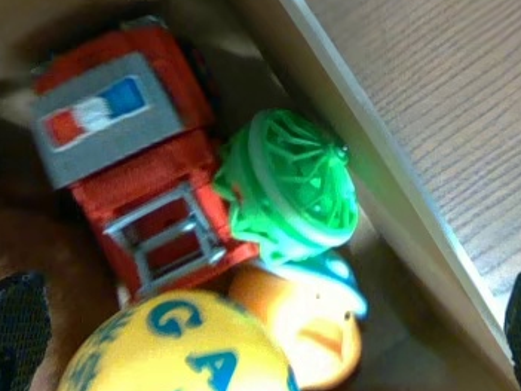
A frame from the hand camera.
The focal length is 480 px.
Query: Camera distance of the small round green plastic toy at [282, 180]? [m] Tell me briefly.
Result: The small round green plastic toy at [282, 180] lies at roughly 0.143 m from the camera.
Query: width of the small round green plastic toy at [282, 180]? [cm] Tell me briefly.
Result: The estimated width of the small round green plastic toy at [282, 180] is 3.9 cm.
